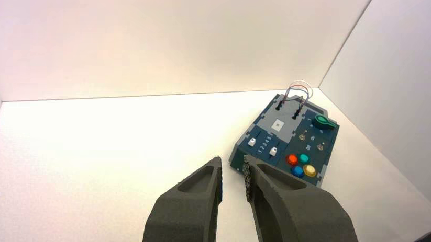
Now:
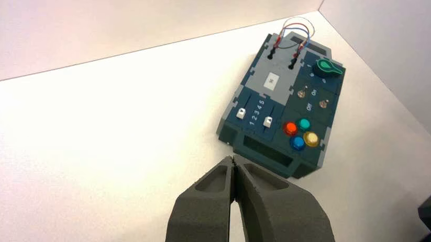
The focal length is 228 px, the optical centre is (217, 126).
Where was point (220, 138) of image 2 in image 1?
[231, 165]
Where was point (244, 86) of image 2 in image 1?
[255, 125]
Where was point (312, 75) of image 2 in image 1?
[311, 126]
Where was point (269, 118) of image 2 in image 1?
[275, 149]
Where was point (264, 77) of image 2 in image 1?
[272, 121]
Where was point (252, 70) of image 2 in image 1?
[263, 115]
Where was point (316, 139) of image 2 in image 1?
[313, 171]
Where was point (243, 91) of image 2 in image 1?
[254, 128]
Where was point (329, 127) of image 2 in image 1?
[325, 164]
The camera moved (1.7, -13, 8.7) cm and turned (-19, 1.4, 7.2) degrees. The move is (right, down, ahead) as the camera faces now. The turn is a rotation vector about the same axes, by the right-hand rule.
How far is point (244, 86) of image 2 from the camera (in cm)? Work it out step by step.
Match in image 1: (255, 125)
Lens distortion: small
Corrected for the turn = (255, 125) rotated by (19, -1.4, -7.2) degrees = (246, 42)
Disparity in y = 42 - 86 = -44 px
Pixels from centre = 42 - 126 = -84 px
Depth = (focal length × move down - pixels from centre × move ahead) / disparity = (228 × (-13) - (-84) × 8.7) / (-44) = (-2964 - (-730.8)) / (-44) = -2233.2 / (-44) = 50.8 cm
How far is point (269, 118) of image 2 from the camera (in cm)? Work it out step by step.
Match in image 1: (275, 149)
Lens distortion: small
Corrected for the turn = (275, 149) rotated by (19, -1.4, -7.2) degrees = (268, 65)
Disparity in y = 65 - 118 = -53 px
Pixels from centre = 65 - 126 = -61 px
Depth = (focal length × move down - pixels from centre × move ahead) / disparity = (228 × (-13) - (-61) × 8.7) / (-53) = (-2964 - (-530.7)) / (-53) = -2433.3 / (-53) = 45.9 cm
